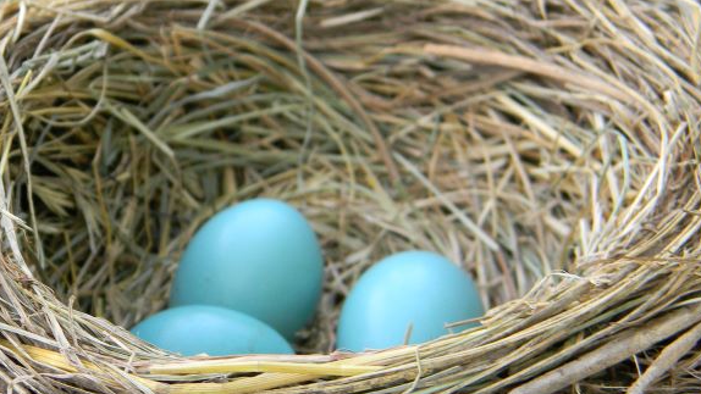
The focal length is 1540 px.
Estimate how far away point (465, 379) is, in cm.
21.7
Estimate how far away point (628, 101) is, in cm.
27.0
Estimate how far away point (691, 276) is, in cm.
22.5
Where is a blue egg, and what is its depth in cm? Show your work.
Location: (210, 332)
Opposite edges: (132, 328), (290, 345)
Apparent size = sqrt((290 - 132)**2 + (345 - 328)**2) = 159 px
Real size ~ 2.6 cm
Distance = focal length * real size / apparent size = 1540 * 2.6 / 159 = 25.2 cm
